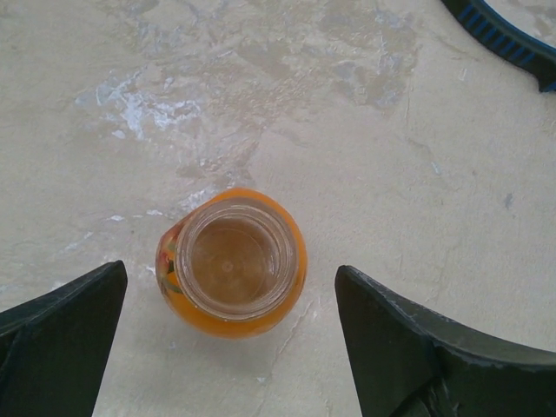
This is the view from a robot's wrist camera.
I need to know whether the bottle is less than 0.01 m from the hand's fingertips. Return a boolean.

false

